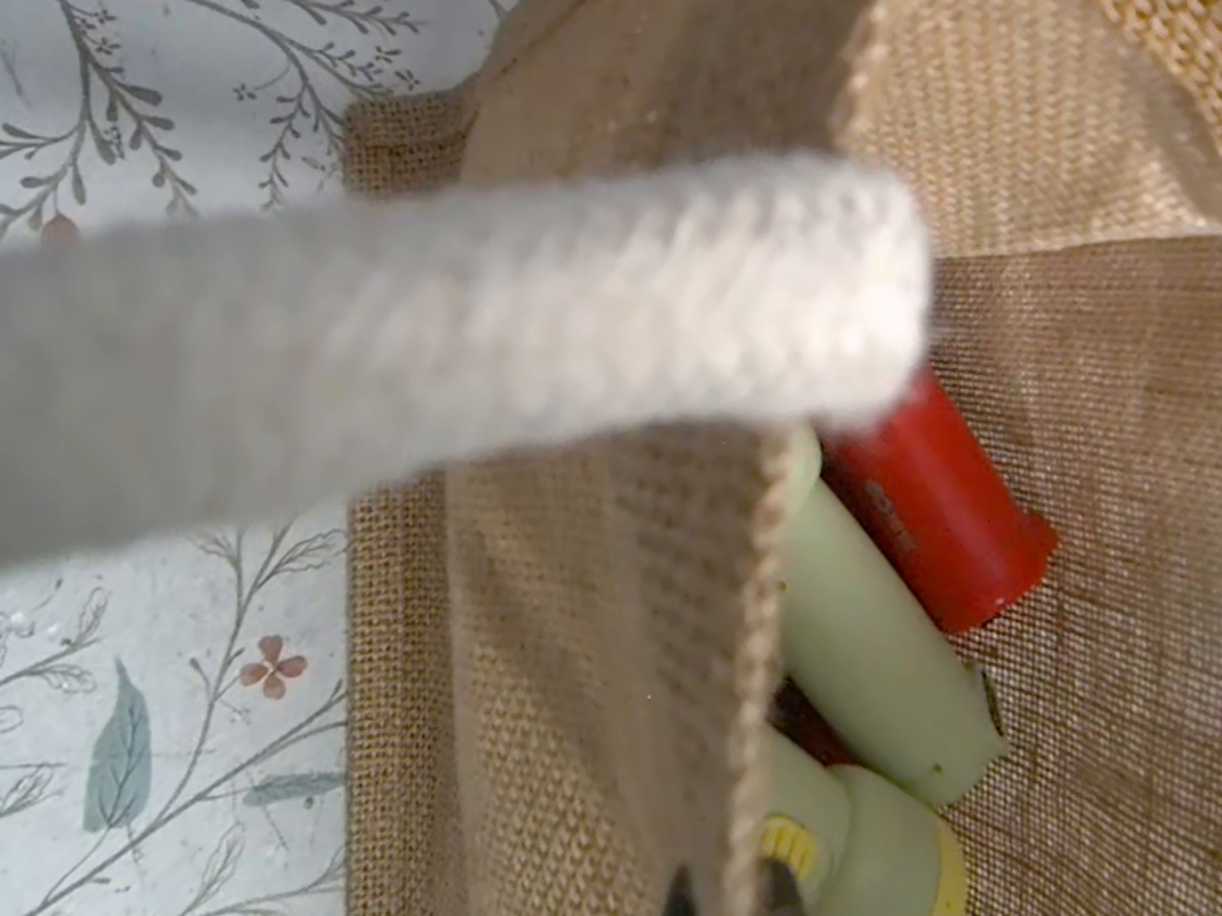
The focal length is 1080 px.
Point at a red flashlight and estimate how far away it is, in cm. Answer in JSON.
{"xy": [912, 479], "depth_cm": 26.2}
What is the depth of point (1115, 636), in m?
0.26
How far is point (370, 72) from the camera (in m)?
0.29
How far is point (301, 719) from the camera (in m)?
0.27
